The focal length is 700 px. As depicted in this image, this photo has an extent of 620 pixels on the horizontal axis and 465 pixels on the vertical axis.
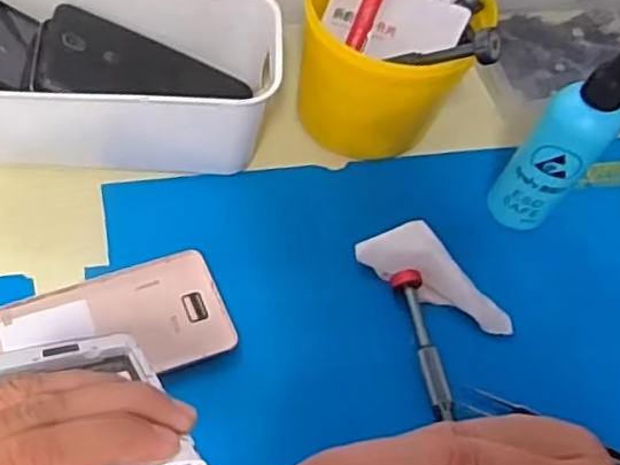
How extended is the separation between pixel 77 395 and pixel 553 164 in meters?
0.318

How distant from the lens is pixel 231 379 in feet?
1.276

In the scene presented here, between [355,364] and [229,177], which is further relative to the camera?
[229,177]

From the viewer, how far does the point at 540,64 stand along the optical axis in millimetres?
565

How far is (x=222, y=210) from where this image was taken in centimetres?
45.5

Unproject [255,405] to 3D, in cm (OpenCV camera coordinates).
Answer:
(-3.1, 9.7, 38.4)

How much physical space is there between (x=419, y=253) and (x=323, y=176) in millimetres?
89

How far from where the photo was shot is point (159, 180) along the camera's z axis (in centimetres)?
46.4

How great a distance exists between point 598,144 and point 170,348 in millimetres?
258

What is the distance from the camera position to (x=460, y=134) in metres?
0.535

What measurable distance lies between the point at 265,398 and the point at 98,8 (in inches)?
10.54

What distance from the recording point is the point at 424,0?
47.4 cm

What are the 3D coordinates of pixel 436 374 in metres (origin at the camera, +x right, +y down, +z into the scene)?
(0.068, 0.081, 0.410)

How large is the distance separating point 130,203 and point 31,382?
24.4 centimetres

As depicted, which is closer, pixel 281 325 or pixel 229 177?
pixel 281 325

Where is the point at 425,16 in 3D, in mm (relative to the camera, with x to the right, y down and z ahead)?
(65, -130, 475)

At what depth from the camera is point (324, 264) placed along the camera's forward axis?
1.445ft

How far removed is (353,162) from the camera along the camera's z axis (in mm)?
499

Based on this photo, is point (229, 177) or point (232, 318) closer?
point (232, 318)

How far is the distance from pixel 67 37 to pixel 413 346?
0.277 metres

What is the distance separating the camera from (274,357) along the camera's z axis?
0.400 meters
